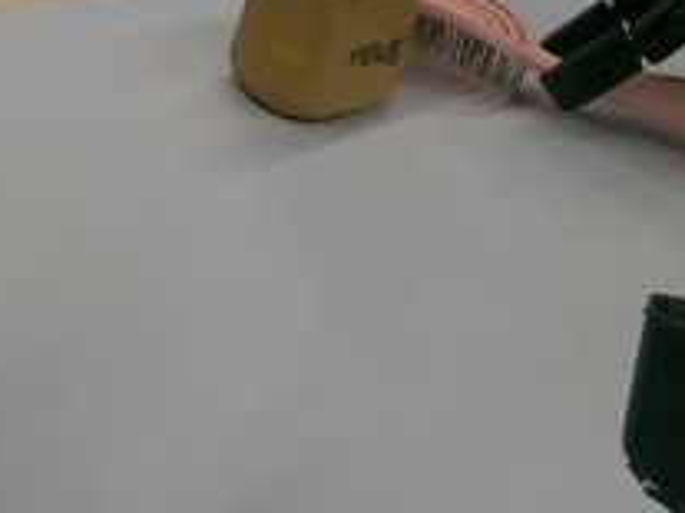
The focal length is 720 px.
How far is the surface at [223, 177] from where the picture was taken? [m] 0.288
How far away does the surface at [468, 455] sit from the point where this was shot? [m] 0.206
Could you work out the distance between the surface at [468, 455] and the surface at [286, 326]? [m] 0.066
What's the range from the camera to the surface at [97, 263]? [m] 0.230
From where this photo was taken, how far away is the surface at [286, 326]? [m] 0.229
